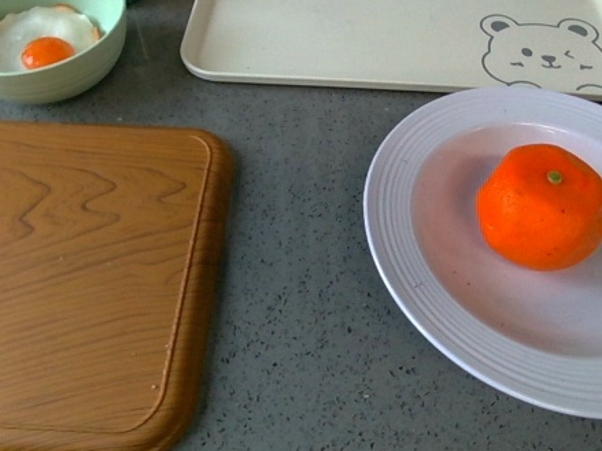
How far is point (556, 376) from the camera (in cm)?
26.7
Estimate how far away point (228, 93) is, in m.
0.42
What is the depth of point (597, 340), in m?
0.29
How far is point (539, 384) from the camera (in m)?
0.26
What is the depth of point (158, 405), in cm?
26.6
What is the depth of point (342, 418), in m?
0.28
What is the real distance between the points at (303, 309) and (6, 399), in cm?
15.7
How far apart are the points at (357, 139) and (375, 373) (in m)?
0.17
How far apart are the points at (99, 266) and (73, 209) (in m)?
0.05
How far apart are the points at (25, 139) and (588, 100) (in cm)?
41.2
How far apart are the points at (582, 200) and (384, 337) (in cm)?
13.4
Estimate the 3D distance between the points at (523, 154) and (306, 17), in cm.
22.8
